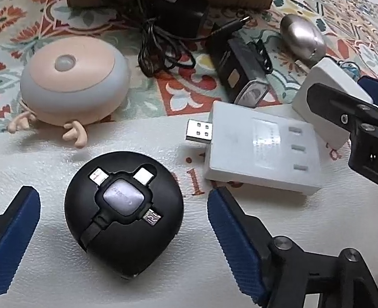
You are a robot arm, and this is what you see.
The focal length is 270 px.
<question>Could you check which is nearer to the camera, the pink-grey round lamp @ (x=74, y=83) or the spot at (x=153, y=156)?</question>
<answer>the pink-grey round lamp @ (x=74, y=83)</answer>
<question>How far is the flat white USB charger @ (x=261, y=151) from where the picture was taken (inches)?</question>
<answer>about 5.9 inches</answer>
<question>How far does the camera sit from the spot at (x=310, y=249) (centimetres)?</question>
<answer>about 14.4 centimetres</answer>
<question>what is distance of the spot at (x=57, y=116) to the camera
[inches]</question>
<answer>about 5.2 inches</answer>
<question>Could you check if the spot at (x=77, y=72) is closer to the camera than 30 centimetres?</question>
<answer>yes</answer>
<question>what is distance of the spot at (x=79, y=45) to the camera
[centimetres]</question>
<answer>about 14.3 centimetres</answer>
